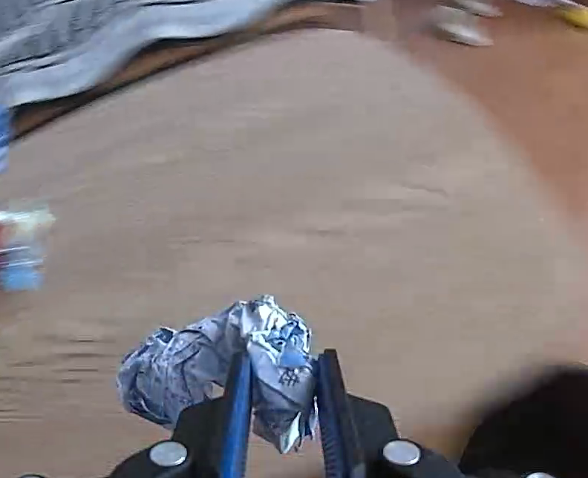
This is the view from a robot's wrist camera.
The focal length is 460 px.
Which is closest to the camera between the crumpled silvery-white wrapper ball at 201,358 and the point at 319,394? Tell me briefly.
the point at 319,394
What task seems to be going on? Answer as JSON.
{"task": "picking up a crumpled wrapper with a gripper"}
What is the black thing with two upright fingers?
A gripper
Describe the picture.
A black two-fingered gripper holds a crumpled silvery wrapper above a blurred tan surface, with grey fabric at the top left.
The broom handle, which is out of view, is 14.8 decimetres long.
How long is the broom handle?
The broom handle is 14.8 decimetres long.
What is the distance between the camera and the point at 459,214 (metres)? Tell me briefly.
0.291 meters or so.
Has the point at 344,230 got more than 0.2 meters of space between it and the camera? Write 1 for yes and 0 for no.
1
